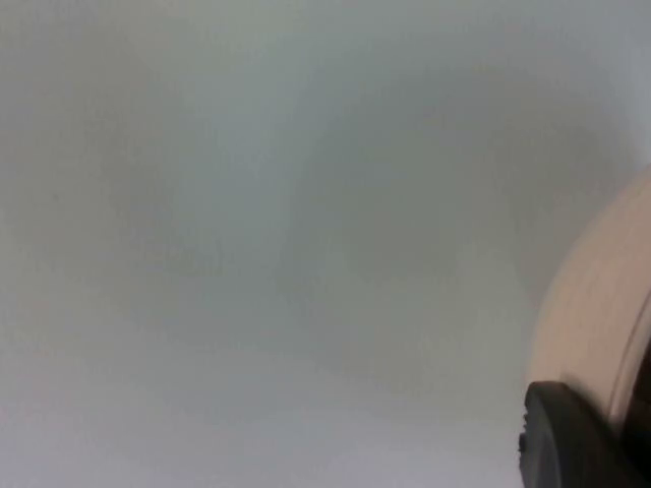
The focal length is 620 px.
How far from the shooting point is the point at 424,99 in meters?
0.234

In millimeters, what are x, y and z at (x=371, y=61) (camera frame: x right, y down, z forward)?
(16, -71, 231)

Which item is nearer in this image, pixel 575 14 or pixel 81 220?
pixel 81 220

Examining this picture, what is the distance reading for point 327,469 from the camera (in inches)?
9.02

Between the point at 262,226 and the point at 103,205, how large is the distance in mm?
55

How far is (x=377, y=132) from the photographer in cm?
23.1

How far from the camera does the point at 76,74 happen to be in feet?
0.701

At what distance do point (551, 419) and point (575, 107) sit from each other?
0.576ft

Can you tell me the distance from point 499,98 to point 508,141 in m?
0.017

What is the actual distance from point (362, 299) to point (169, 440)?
0.084 m

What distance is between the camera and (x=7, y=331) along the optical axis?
21.1cm

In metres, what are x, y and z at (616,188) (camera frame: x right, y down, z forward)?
(0.113, -0.026, 0.247)

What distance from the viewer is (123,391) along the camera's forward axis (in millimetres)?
217

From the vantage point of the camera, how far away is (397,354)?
9.16 inches

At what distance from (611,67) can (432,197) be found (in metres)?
0.090

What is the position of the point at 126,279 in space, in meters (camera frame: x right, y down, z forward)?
(-0.070, 0.008, 0.217)

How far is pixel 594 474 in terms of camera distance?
0.084 meters

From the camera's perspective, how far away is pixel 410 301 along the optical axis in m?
0.232

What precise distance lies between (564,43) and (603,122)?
0.113 feet
